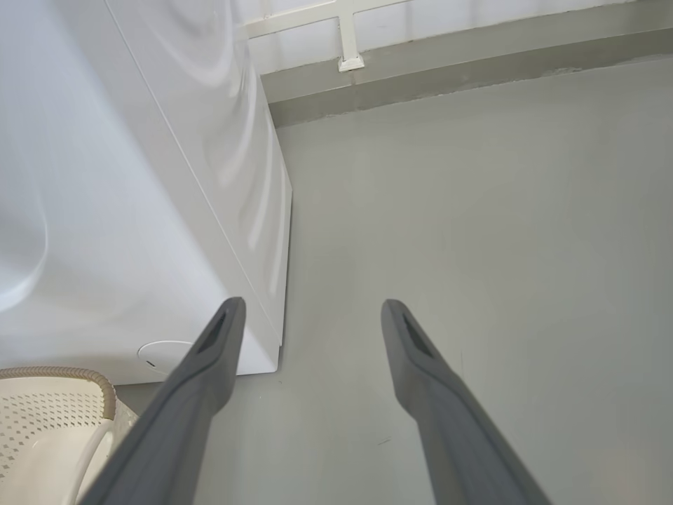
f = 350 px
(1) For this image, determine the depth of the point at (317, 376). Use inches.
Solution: 17.7 inches
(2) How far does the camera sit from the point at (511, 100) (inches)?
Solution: 32.4 inches
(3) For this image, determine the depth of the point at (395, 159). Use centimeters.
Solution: 74.9 centimeters
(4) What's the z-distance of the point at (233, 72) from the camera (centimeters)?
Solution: 41.6 centimeters
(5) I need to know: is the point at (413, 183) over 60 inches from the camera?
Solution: No
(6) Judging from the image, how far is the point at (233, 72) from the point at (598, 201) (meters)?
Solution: 0.582 meters
